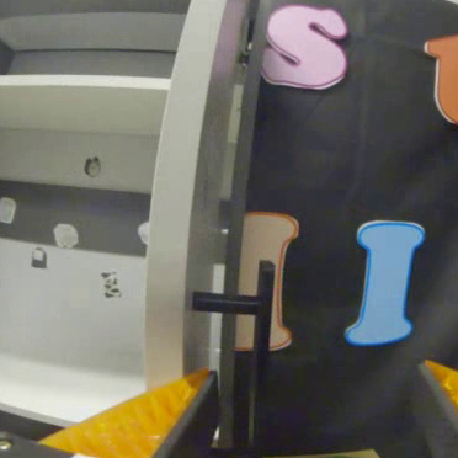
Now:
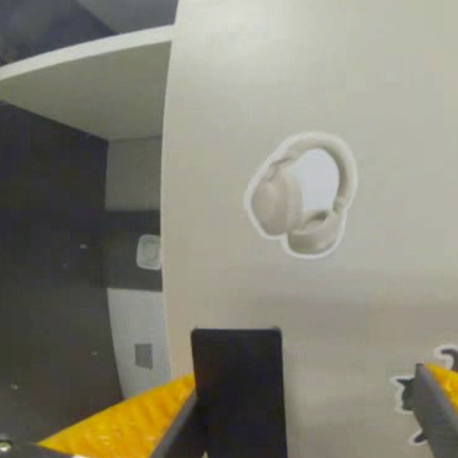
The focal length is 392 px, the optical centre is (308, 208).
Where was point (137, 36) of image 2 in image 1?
[2, 78]
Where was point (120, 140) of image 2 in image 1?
out of view
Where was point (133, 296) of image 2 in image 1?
out of view
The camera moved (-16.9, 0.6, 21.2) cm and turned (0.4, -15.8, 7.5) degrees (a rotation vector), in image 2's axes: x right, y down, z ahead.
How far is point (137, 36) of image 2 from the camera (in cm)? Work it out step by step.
Same point in image 1: (2, 78)
Lens distortion: too large to triangulate
Depth ≈ 24.7 cm
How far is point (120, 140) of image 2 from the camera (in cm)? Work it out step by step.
Same point in image 1: out of view, so can't triangulate
Depth ≈ 47.6 cm
